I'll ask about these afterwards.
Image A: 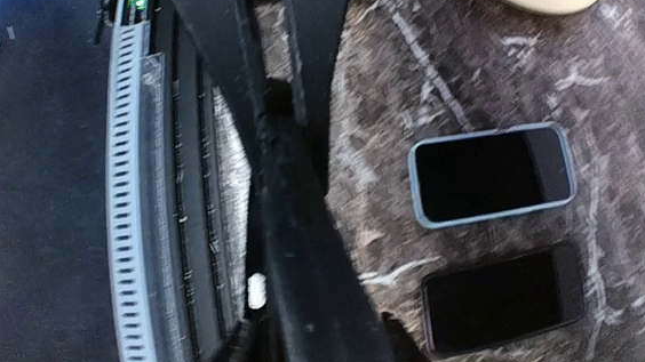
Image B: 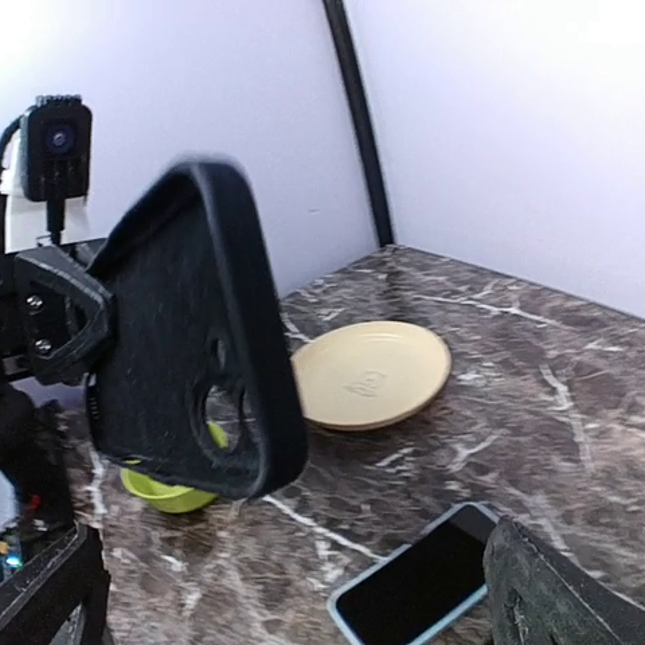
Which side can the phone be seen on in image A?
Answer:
Right.
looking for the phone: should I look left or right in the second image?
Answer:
Right.
